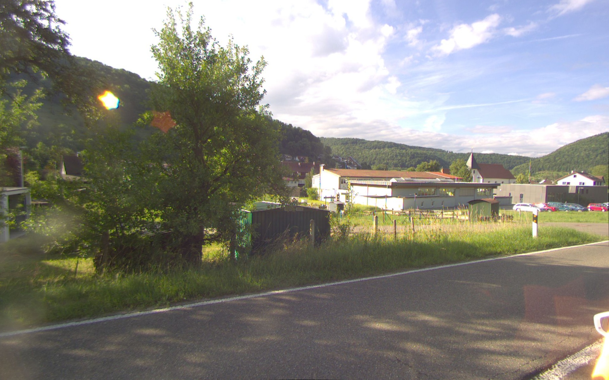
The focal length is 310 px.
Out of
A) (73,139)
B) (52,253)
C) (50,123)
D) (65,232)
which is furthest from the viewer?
(52,253)

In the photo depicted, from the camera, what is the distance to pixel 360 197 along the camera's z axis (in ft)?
216

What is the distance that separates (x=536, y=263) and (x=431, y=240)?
2.13 meters

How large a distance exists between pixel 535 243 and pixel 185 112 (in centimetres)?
1000

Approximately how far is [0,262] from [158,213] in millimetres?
8256

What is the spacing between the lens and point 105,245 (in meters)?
6.05

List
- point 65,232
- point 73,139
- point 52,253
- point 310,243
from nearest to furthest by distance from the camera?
point 73,139, point 65,232, point 310,243, point 52,253

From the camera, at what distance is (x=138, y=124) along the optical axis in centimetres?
637

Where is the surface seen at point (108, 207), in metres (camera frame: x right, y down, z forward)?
(-3.97, 0.29, 6.26)

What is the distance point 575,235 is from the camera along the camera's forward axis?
421 inches

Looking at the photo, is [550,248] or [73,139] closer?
[73,139]

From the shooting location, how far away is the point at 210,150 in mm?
6517

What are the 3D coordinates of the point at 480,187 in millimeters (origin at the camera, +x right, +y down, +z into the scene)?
(39071, -1031, 70228)

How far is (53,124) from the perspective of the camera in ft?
17.1

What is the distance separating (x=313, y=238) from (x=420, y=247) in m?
2.84

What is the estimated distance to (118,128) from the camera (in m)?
6.68

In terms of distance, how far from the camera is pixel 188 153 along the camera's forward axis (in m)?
6.21

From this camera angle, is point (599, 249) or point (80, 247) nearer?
point (80, 247)

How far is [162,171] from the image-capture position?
685cm

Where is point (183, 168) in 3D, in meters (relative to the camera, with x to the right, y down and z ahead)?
(-2.32, -0.43, 5.86)

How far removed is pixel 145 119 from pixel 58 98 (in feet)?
7.20

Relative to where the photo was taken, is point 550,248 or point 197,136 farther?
point 550,248

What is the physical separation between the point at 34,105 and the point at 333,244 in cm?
1019
